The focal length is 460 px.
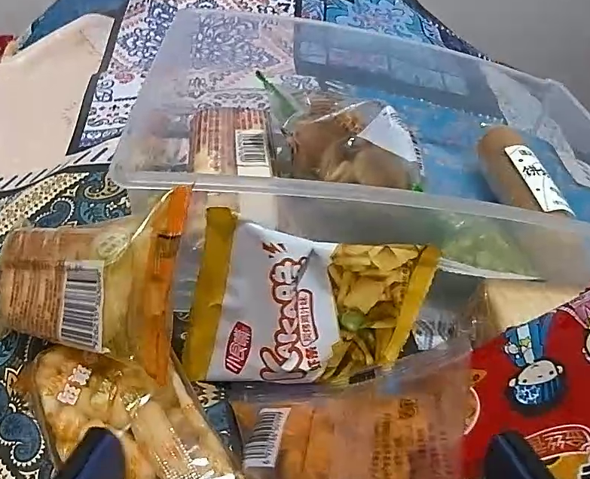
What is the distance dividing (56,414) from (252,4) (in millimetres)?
423

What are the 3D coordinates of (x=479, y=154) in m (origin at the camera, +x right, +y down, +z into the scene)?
(0.120, -0.059, 0.286)

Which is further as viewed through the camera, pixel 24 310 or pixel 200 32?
pixel 200 32

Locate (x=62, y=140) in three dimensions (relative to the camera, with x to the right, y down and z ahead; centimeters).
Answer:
(-14.7, -6.7, 26.7)

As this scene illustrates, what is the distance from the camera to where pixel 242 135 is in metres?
0.231

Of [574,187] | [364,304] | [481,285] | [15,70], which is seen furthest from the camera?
[15,70]

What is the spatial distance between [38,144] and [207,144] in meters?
0.126

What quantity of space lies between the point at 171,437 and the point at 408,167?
13.2 centimetres

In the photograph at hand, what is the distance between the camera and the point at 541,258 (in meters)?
0.170

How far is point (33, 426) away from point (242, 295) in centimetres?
9.1

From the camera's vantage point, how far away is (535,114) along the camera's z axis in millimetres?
293

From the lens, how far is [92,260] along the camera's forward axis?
0.404 feet

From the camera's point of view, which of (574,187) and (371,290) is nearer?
(371,290)

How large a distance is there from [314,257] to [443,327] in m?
0.087

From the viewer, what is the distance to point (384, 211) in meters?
0.145

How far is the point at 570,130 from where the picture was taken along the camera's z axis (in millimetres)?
261

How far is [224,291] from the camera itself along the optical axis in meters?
0.149

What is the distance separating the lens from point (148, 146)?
14.8 centimetres

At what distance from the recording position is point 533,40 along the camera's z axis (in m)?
1.381

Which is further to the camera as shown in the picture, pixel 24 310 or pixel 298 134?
pixel 298 134

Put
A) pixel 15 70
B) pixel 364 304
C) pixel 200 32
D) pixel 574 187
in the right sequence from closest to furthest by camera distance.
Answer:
pixel 364 304 < pixel 200 32 < pixel 574 187 < pixel 15 70

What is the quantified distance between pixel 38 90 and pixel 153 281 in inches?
10.83

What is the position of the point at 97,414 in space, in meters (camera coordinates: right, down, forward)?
(-0.056, 0.047, 0.114)
